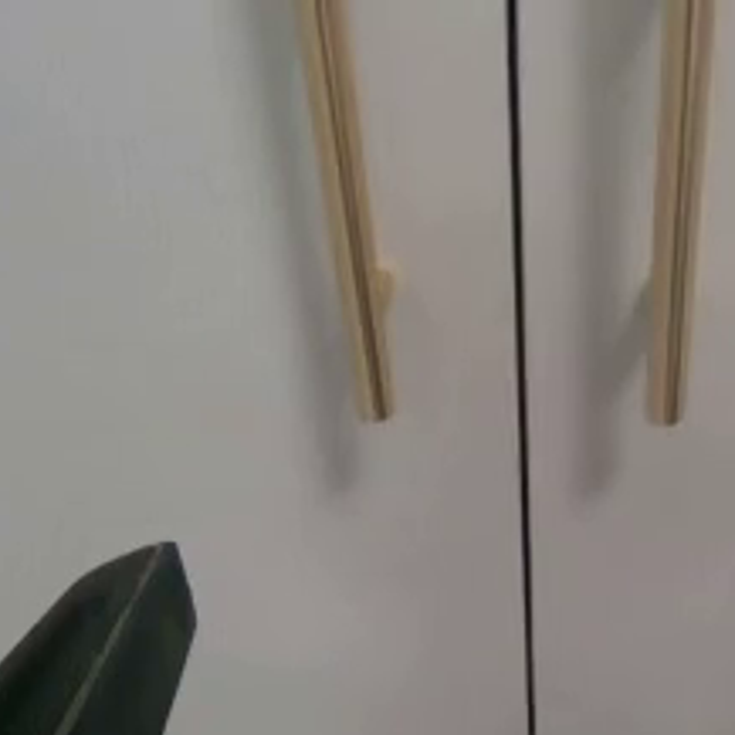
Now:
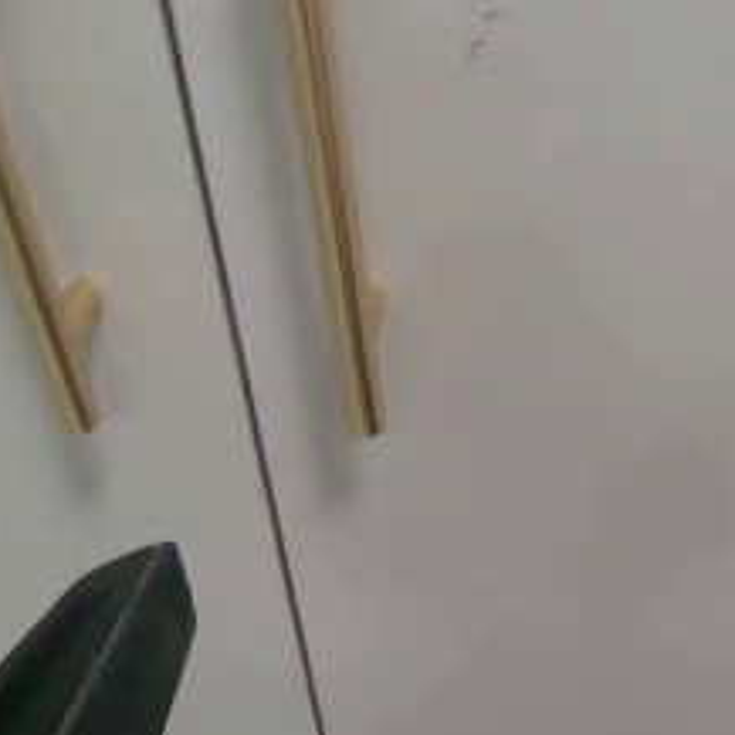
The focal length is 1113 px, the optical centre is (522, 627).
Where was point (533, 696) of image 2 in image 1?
out of view
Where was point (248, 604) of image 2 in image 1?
[479, 596]
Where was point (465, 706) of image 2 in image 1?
[675, 696]
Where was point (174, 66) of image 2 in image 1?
[518, 54]
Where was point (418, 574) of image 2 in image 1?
[656, 564]
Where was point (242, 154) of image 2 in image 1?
[568, 143]
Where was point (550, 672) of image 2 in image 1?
out of view
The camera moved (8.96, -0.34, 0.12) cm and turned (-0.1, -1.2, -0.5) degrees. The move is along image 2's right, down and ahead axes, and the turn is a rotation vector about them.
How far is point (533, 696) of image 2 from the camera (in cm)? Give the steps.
Same point in image 1: out of view, so can't triangulate
Depth by eye ≈ 42.1 cm
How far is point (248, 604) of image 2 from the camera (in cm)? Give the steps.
Same point in image 1: (479, 596)
Lens distortion: small
Corrected for the turn = (479, 596) rotated by (0.1, 1.2, 0.5) degrees = (503, 594)
Shift in x = 503 - 248 = 255 px
Pixels from centre = 503 - 522 = -19 px
Depth = (focal length · move right - pixels from centre · move ahead) / shift = (1113 · 8.96 - (-19) · 0.12) / 255 = (9972.48 - (-2.28)) / 255 = 9974.76 / 255 = 39.1 cm
